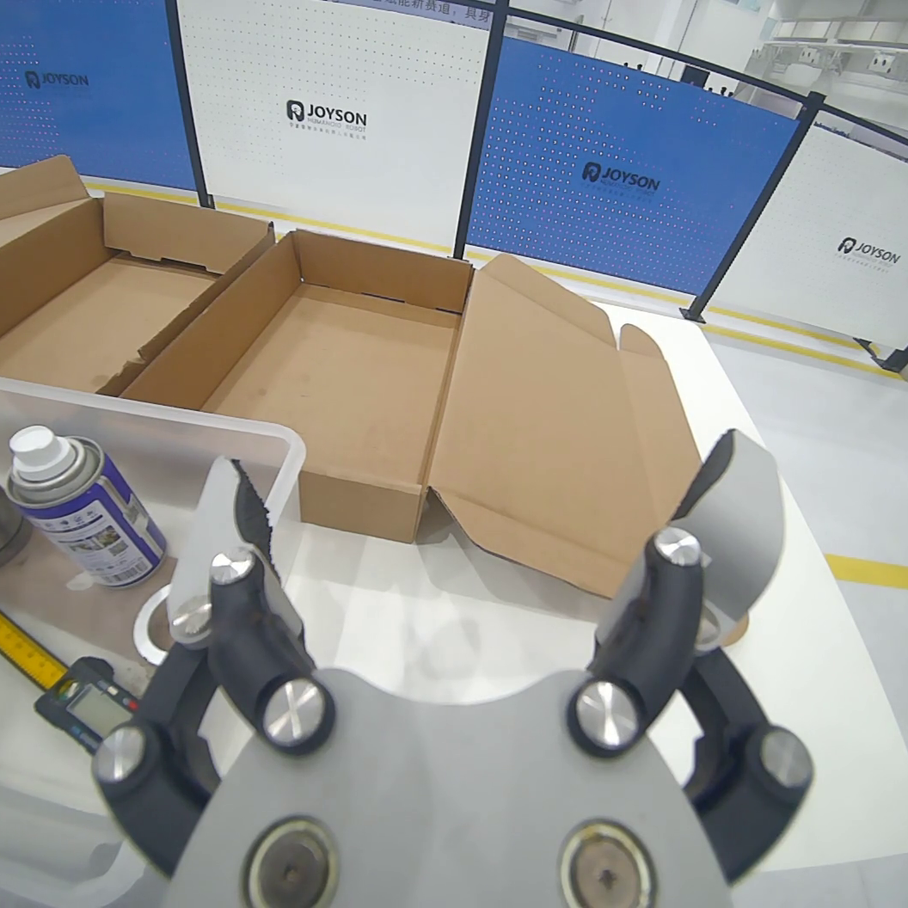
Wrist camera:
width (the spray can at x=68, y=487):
44 mm
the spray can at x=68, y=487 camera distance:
182 mm
